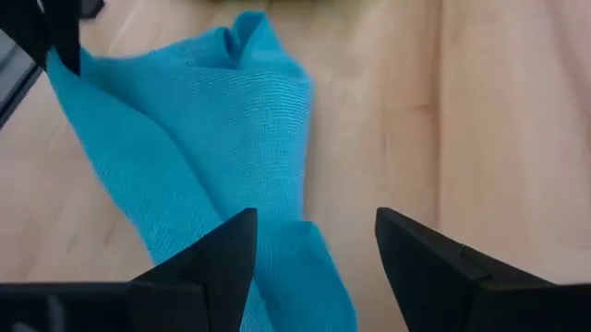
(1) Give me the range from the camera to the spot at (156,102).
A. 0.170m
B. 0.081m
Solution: A.
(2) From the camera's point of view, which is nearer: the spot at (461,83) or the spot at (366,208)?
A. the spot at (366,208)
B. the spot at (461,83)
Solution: A.
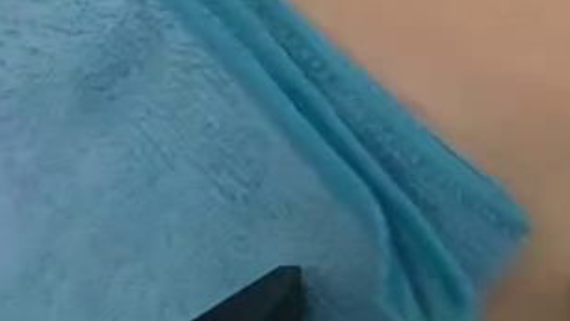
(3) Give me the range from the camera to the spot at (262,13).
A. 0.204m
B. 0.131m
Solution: B.
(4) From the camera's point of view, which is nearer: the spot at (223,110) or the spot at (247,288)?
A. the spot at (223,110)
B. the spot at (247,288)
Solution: B.
